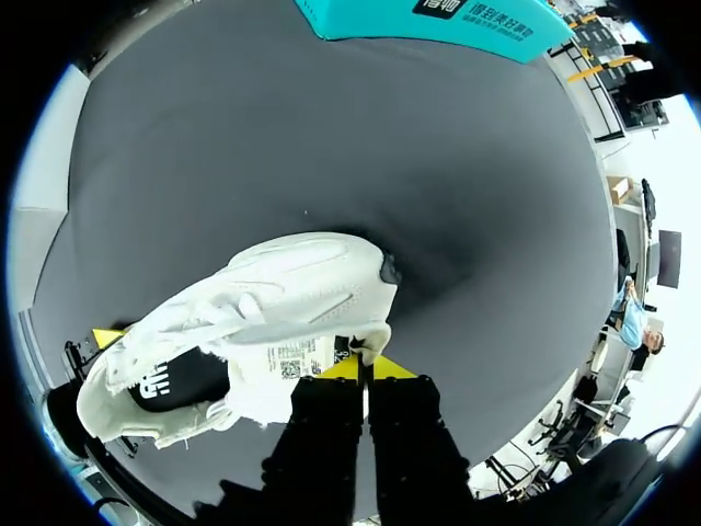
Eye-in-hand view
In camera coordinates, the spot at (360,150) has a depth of 6.9 inches.
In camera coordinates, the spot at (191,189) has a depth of 5.6 inches.
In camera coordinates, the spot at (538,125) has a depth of 9.2 inches.
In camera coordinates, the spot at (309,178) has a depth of 6.6 inches.
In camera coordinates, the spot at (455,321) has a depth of 8.4 inches.
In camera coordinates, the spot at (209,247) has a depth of 6.0 inches.
